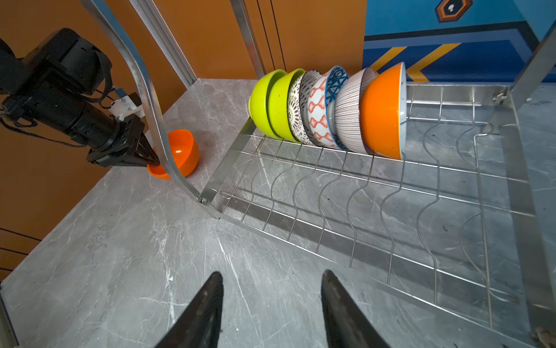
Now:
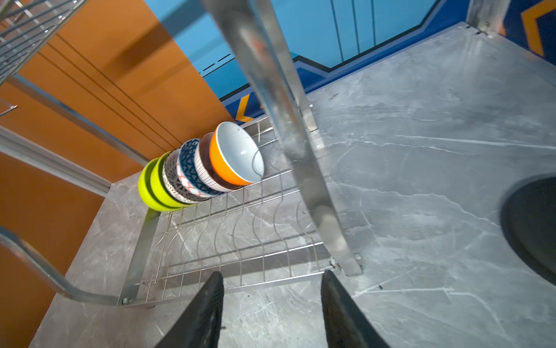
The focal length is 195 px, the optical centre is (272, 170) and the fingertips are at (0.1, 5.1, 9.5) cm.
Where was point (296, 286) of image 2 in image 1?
[411, 309]
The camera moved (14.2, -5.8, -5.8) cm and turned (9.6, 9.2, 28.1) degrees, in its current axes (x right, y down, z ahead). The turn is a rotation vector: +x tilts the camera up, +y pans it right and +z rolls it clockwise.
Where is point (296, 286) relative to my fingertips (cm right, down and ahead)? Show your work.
In image 1: (411, 309)
Lens distortion: small
Corrected for the turn = (411, 309) rotated by (-9.6, -9.2, -28.1) degrees = (434, 264)
Shift in x = 434 - 296 = 138 px
Pixels from centre = 434 - 272 = 162 px
Depth = (focal length × move right - pixels from centre × move ahead) / shift = (195 × 14.2 - 162 × (-5.8)) / 138 = (2769 - (-939.6)) / 138 = 3708.6 / 138 = 26.9 cm
Right of the camera ≈ 3.4 cm
Down from the camera ≈ 15.0 cm
From the fingertips = (right, down, depth) - fingertips = (3.4, 15.0, 26.9) - (0.1, 5.1, 9.5) = (3.3, 9.9, 17.4) cm
Between the fingers? no
